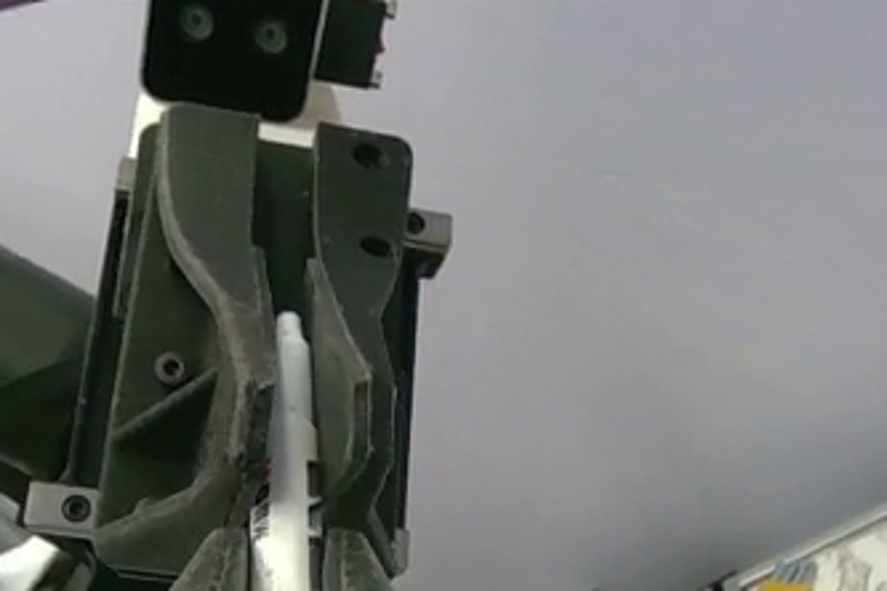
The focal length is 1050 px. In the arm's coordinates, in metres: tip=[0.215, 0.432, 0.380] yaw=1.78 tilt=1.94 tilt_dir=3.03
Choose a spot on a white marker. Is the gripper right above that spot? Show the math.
White marker: pixel (291, 437)
Spot straight below the gripper: (294, 553)
Gap right in the picture: about 0.010 m
Gap up in the picture: about 0.003 m
Picture right, in the arm's axes = (cos(yaw), sin(yaw)) = (cos(1.78), sin(1.78)) = (-0.208, 0.978)
Picture up, in the arm's axes = (-sin(yaw), cos(yaw)) = (-0.978, -0.208)
Move = gap right * picture right + gap up * picture up = 0.010 * (-0.208, 0.978) + 0.003 * (-0.978, -0.208) = (-0.005, 0.009) m
New position = tip + move = (0.215, 0.432) + (-0.005, 0.009) = (0.210, 0.441) m
Length of the move = sqrt((-0.005)^2 + 0.009^2) = 0.010 m
Lined up (within 0.02 m)? 0.010 < 0.02, so yes
